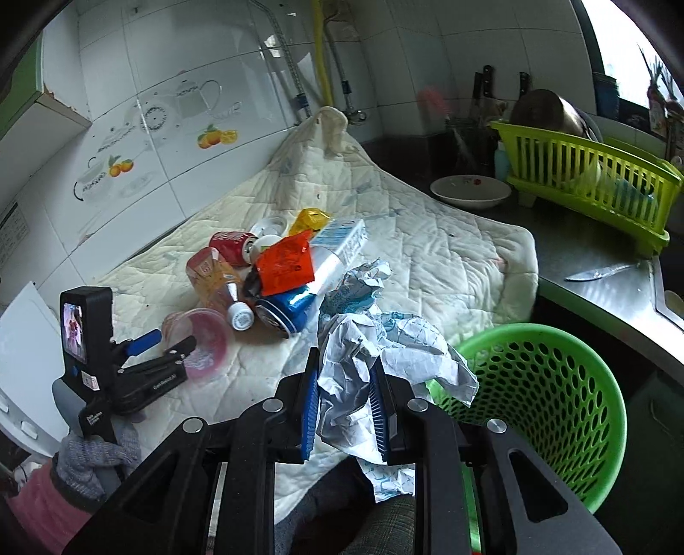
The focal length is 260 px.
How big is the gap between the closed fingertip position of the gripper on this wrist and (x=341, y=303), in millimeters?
31

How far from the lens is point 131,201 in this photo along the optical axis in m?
0.44

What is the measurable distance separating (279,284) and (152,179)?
0.47m

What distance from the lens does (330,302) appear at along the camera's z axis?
14.3 cm

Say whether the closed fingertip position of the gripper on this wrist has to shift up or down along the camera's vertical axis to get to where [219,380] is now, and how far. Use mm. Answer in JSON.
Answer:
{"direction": "down", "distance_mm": 73}

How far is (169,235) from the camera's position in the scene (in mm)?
491

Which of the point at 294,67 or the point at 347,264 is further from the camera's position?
the point at 294,67

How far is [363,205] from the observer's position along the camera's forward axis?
0.55 meters

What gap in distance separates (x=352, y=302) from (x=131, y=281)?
602 millimetres

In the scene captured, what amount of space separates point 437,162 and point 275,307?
25.57 inches

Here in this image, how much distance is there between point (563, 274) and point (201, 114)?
0.78 meters

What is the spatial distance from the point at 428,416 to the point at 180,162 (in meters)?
0.66

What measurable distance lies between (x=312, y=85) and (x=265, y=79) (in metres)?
0.13

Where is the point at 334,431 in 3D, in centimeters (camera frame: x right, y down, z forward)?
(-0.3, 6.7, 11.2)

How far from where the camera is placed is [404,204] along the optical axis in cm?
51.2

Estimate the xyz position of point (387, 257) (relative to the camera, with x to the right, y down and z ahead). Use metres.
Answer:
(0.071, -0.050, 0.394)

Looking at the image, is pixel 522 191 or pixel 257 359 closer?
pixel 257 359

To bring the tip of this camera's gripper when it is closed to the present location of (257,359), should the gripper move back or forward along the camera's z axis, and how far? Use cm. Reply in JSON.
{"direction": "forward", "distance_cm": 16.9}

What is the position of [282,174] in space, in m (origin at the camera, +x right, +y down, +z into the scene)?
(-0.137, -0.271, 0.561)

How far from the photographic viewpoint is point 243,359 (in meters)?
0.30

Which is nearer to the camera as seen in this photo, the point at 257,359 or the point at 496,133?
the point at 257,359

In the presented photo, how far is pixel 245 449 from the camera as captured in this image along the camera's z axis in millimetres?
56

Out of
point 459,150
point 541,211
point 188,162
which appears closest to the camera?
point 541,211

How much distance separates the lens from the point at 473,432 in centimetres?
6.6

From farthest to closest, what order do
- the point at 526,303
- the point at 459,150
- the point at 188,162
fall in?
the point at 459,150 > the point at 188,162 > the point at 526,303

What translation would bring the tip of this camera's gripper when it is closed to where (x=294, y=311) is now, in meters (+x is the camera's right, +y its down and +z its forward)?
(-0.052, -0.013, 0.153)

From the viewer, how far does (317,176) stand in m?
0.55
